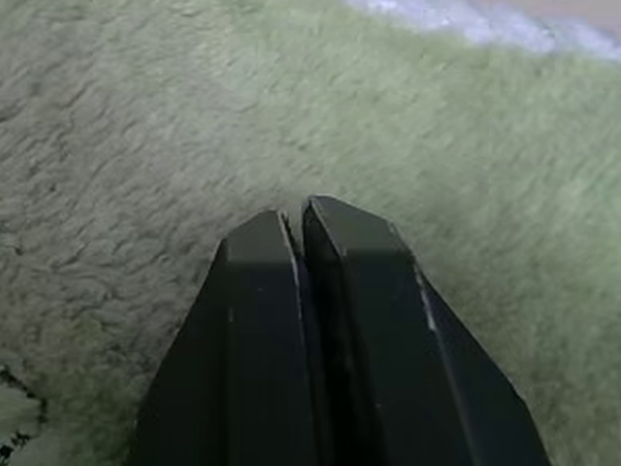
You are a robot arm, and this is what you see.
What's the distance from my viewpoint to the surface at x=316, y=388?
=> Approx. 2.7 in
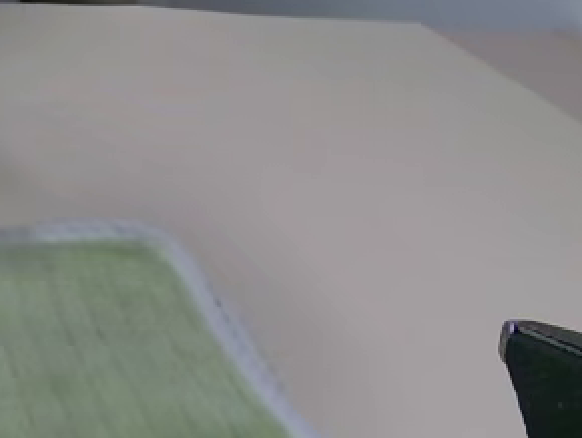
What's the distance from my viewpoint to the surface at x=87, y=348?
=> Approx. 11.0 in
